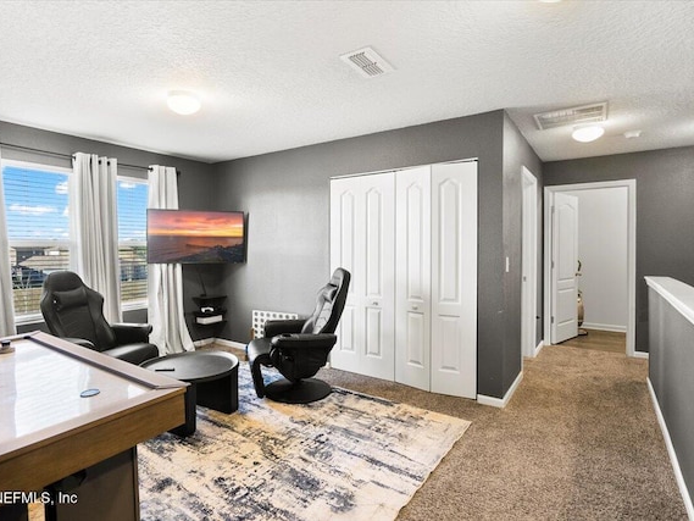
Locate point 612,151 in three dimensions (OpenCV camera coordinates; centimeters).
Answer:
(320, -131, 477)

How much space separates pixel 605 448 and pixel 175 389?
2.76 m

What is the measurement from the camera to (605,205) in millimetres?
6458

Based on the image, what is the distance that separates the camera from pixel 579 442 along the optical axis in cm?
271

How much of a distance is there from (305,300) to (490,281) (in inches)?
85.3

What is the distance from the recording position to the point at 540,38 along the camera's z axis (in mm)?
2167

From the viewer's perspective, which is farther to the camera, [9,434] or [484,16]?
[484,16]

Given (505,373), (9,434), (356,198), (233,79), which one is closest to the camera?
(9,434)

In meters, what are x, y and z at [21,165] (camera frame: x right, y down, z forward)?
(-3.11, -0.91, 3.56)

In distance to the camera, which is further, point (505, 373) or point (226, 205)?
point (226, 205)

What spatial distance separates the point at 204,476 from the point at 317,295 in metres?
2.16

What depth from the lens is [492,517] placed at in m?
1.95

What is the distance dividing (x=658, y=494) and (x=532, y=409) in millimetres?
1109

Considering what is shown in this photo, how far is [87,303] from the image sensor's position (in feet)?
11.6

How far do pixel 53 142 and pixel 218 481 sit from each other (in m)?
3.65

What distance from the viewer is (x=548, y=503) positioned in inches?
81.5

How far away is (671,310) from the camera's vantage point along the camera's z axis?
2.60m

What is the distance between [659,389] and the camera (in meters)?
3.11

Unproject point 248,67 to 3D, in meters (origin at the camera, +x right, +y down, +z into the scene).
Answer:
(-0.65, -1.25, 2.48)

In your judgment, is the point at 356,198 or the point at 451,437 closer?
the point at 451,437

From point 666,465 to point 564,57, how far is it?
256 cm

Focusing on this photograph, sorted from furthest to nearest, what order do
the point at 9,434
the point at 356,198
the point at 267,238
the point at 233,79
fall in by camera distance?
1. the point at 267,238
2. the point at 356,198
3. the point at 233,79
4. the point at 9,434

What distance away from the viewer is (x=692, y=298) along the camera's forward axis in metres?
2.20
